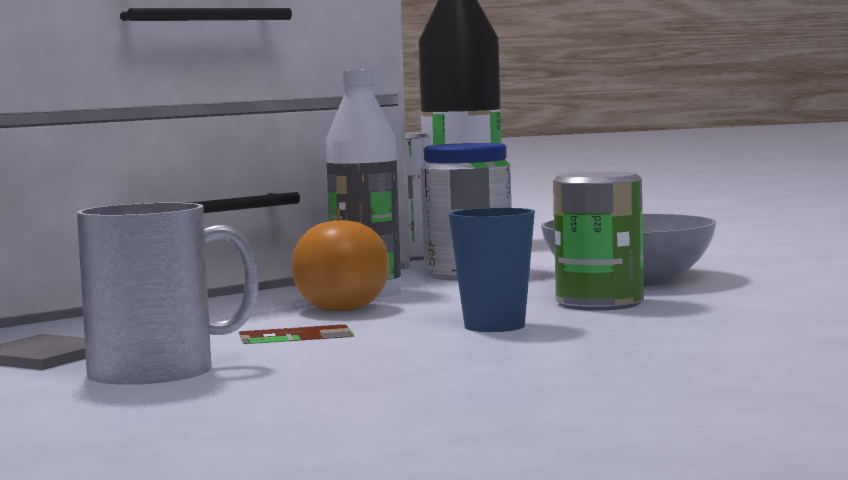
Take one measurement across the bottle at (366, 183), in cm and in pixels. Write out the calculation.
Real size: about 6.3 cm
Edge pixels: (327, 185), (397, 182)
Apparent size = sqrt((397 - 327)^2 + (185 - 182)^2) = 70 px
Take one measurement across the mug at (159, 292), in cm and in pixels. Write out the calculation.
Real size: about 12.2 cm
Edge pixels: (82, 297), (258, 286)
Apparent size = sqrt((258 - 82)^2 + (297 - 286)^2) = 176 px
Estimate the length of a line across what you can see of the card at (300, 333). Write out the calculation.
Real size: about 8.6 cm
Edge pixels: (240, 337), (350, 330)
Apparent size = sqrt((350 - 240)^2 + (337 - 330)^2) = 110 px
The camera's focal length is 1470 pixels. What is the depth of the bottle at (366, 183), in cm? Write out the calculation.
Depth = focal length * real size / apparent size = 1470 * 6.3 / 70 = 132.3 cm
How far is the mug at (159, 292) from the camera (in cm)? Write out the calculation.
Depth = focal length * real size / apparent size = 1470 * 12.2 / 176 = 101.9 cm
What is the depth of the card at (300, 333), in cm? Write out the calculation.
Depth = focal length * real size / apparent size = 1470 * 8.6 / 110 = 114.9 cm
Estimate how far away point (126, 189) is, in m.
1.277
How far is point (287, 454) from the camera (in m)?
0.793
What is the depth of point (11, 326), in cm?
123.1
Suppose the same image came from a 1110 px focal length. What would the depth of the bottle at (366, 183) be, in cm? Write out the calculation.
Depth = focal length * real size / apparent size = 1110 * 6.3 / 70 = 99.9 cm
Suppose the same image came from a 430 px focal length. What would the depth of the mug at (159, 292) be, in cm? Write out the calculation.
Depth = focal length * real size / apparent size = 430 * 12.2 / 176 = 29.8 cm
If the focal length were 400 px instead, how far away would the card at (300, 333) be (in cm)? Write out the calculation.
Depth = focal length * real size / apparent size = 400 * 8.6 / 110 = 31.3 cm
